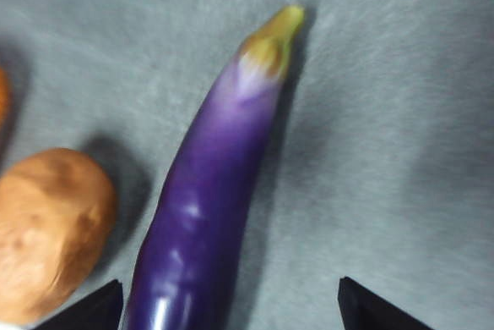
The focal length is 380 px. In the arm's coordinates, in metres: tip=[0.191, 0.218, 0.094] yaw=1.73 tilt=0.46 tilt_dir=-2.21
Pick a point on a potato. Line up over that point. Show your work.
Potato: pixel (39, 230)
Going straight down, the gripper lands at: (277, 253)
Gap right in the image ≈ -0.093 m
Gap up in the image ≈ 0.013 m
Image right, in the arm's axes = (cos(yaw), sin(yaw)) = (cos(1.73), sin(1.73)) = (-0.159, 0.987)
Image up, in the arm's axes = (-sin(yaw), cos(yaw)) = (-0.987, -0.159)
Move = gap right · image right + gap up · image up = -0.093 · (-0.159, 0.987) + 0.013 · (-0.987, -0.159) = (0.002, -0.094) m
Goal = tip + move = (0.191, 0.218) + (0.002, -0.094) = (0.193, 0.124) m
Length of the move = √(0.002² + (-0.094)²) = 0.094 m
Lined up before the move (within 0.02 m)? 0.094 ≥ 0.02, so no
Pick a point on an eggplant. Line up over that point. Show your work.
Eggplant: pixel (185, 272)
Going straight down, the gripper lands at: (277, 253)
Gap right in the image ≈ -0.024 m
Gap up in the image ≈ 0.000 m
Image right, in the arm's axes = (cos(yaw), sin(yaw)) = (cos(1.73), sin(1.73)) = (-0.159, 0.987)
Image up, in the arm's axes = (-sin(yaw), cos(yaw)) = (-0.987, -0.159)
Move = gap right · image right + gap up · image up = -0.024 · (-0.159, 0.987) + 0.000 · (-0.987, -0.159) = (0.004, -0.024) m
Goal = tip + move = (0.191, 0.218) + (0.004, -0.024) = (0.195, 0.194) m
Length of the move = √(0.004² + (-0.024)²) = 0.024 m
Lined up before the move (within 0.02 m)? 0.024 ≥ 0.02, so no
